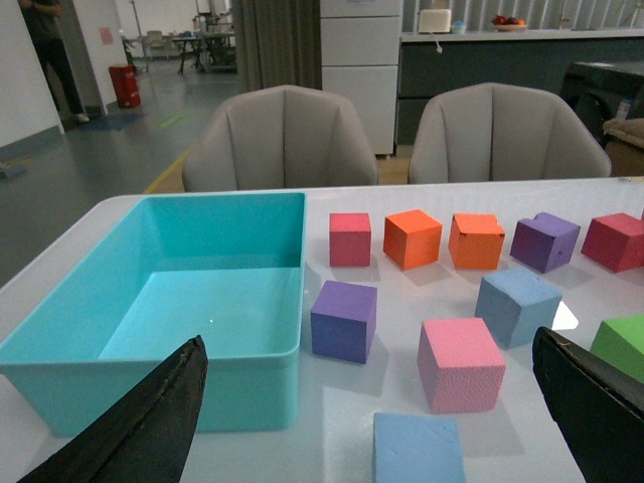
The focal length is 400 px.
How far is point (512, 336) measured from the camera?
0.425 m

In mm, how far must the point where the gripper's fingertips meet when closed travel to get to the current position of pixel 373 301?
321

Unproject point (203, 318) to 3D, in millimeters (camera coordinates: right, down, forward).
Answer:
(-145, 88, 495)

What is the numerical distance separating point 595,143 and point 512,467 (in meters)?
0.904

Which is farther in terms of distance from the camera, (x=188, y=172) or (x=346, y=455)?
(x=188, y=172)

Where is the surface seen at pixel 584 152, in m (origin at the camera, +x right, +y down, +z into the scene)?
(0.620, -0.224, 0.940)

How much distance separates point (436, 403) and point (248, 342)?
212mm

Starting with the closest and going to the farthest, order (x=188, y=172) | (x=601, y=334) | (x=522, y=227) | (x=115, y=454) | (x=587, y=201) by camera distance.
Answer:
(x=115, y=454)
(x=601, y=334)
(x=522, y=227)
(x=587, y=201)
(x=188, y=172)

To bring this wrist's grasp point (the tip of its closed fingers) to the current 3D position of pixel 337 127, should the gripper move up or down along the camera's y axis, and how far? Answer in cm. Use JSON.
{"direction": "up", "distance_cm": 31.2}

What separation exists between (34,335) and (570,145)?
1094 millimetres

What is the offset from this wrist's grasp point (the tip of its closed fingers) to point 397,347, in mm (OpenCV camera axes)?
(76, 91, 346)

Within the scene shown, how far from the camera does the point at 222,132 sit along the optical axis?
996mm

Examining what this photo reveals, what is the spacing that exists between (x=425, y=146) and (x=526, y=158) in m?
0.275

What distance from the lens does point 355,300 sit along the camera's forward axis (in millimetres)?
418

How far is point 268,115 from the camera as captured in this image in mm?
1016

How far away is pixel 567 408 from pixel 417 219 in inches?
19.70

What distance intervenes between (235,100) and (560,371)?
1.052 meters

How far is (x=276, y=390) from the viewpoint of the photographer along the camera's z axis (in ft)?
1.058

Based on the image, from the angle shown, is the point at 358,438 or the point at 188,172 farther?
the point at 188,172

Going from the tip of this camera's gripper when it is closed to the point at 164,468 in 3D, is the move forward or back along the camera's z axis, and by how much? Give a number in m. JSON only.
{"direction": "back", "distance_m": 0.023}

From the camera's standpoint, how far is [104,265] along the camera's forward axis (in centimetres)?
46.0

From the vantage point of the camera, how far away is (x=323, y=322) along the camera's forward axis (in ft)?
1.331

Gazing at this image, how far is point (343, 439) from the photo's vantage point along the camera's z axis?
1.157ft

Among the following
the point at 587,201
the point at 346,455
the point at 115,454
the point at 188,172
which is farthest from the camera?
the point at 188,172

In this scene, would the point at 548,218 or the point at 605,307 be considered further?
the point at 548,218

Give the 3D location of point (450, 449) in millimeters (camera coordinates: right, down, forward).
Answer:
(89, 139, 275)

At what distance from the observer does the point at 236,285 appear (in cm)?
55.3
